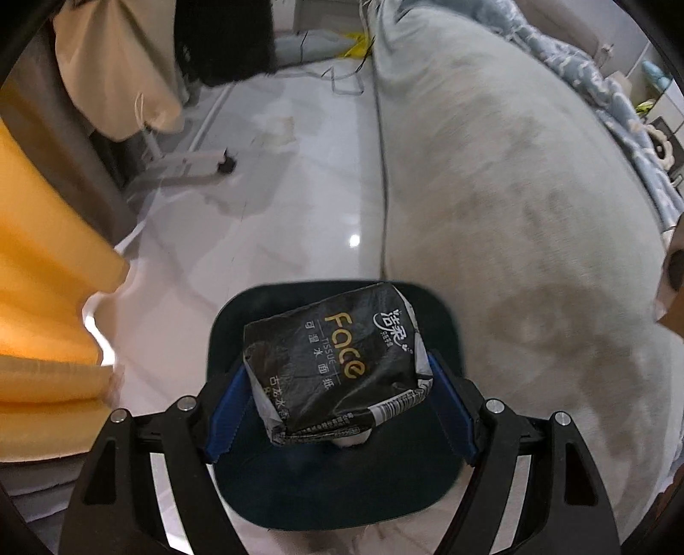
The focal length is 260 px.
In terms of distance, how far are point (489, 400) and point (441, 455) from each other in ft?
0.695

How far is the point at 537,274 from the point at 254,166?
2.134 feet

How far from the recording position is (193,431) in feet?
0.204

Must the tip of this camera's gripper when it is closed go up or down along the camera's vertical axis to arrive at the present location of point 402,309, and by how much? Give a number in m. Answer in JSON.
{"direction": "up", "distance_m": 0.023}

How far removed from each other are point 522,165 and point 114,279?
686mm

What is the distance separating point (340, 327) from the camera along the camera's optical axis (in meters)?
0.110

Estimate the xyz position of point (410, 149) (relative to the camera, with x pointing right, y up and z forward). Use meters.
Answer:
(0.119, 0.227, 0.396)

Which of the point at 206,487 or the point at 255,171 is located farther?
the point at 255,171

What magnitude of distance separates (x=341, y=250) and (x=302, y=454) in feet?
1.329

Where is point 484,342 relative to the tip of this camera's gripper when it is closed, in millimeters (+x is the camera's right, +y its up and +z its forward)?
(122, -16, 63)

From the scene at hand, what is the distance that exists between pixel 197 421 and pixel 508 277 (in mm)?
217

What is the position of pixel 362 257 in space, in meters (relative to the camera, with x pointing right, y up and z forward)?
(0.048, 0.055, 0.559)

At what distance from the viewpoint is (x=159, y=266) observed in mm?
482

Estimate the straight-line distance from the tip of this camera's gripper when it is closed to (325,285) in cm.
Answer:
9.9

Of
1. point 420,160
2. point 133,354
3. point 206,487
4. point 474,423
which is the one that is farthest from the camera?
point 133,354

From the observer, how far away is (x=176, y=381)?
0.415 metres

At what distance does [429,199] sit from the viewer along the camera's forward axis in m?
0.312

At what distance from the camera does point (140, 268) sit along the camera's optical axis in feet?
1.544

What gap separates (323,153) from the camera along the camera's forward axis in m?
0.653

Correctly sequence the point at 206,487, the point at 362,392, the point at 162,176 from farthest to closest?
the point at 162,176, the point at 362,392, the point at 206,487

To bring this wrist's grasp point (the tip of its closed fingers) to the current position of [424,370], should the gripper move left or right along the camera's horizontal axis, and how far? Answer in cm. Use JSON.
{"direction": "right", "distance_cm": 3.4}

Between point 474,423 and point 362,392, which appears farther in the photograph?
point 362,392

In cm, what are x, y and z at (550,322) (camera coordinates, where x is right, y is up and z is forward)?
(14.6, -2.8, 13.8)

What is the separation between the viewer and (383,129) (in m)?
0.579

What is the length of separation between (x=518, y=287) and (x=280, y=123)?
0.775 metres

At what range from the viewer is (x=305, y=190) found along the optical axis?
600 mm
